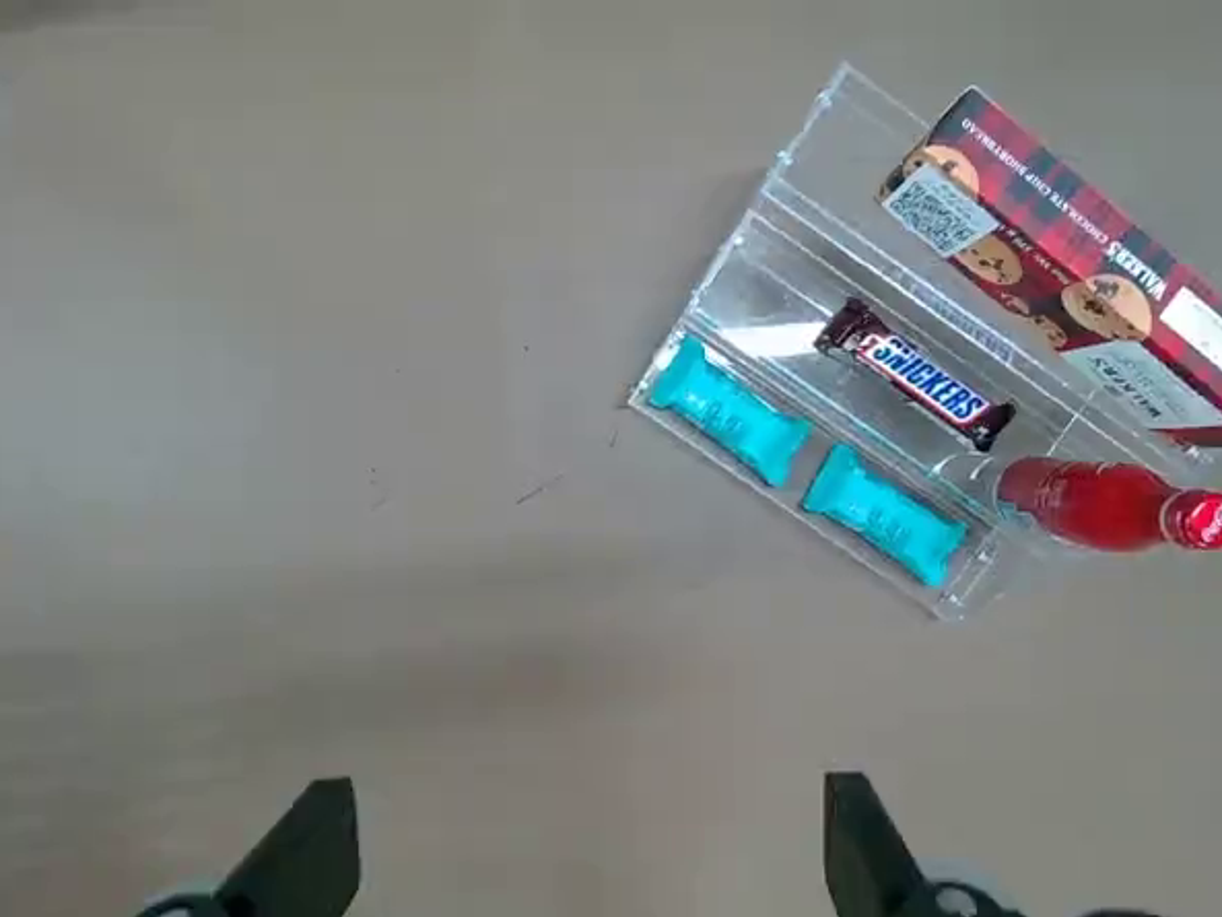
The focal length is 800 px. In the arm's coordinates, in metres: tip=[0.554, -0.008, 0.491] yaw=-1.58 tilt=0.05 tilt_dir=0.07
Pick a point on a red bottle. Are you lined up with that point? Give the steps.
Red bottle: pixel (1103, 505)
Spot straight below the gripper: (635, 526)
Gap right in the picture ≈ 0.265 m
Gap up in the picture ≈ 0.029 m
Picture right, in the arm's axes = (cos(yaw), sin(yaw)) = (cos(-1.58), sin(-1.58)) = (-0.009, -1.000)
Picture up, in the arm's axes = (-sin(yaw), cos(yaw)) = (1.000, -0.009)
Move = gap right × picture right + gap up × picture up = 0.265 × (-0.009, -1.000) + 0.029 × (1.000, -0.009) = (0.027, -0.265) m
Goal = tip + move = (0.554, -0.008) + (0.027, -0.265) = (0.581, -0.273) m
Length of the move = √(0.027² + (-0.265)²) = 0.266 m
Lined up (within 0.02 m)? 0.266 ≥ 0.02, so no
